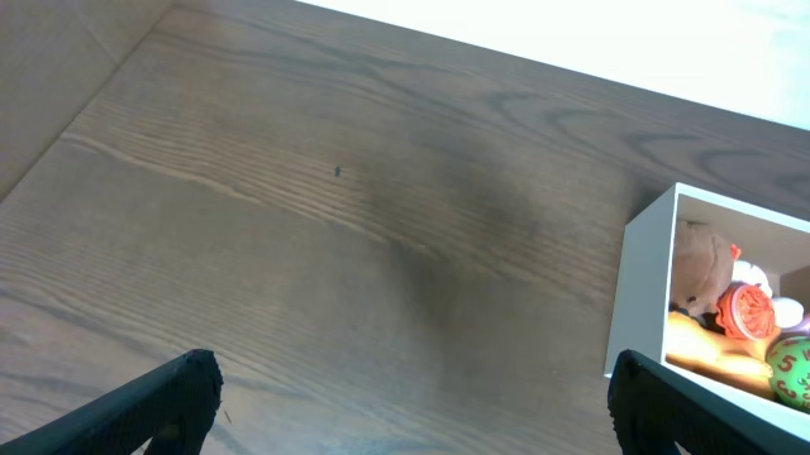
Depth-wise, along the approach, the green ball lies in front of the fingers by 20.5 cm.
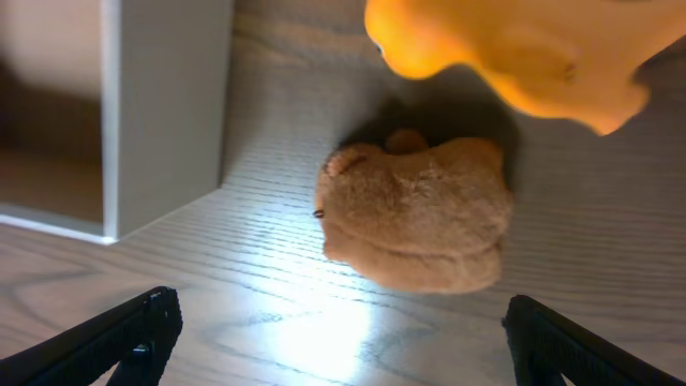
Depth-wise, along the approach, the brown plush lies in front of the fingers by 7.3 cm.
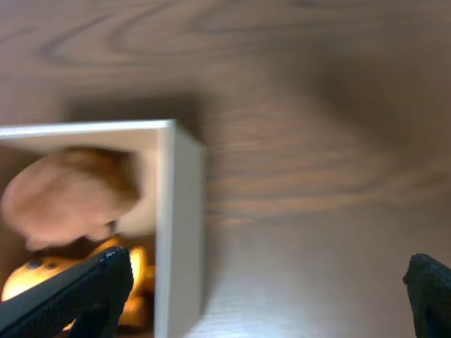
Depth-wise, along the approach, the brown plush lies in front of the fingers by 17.8 cm.
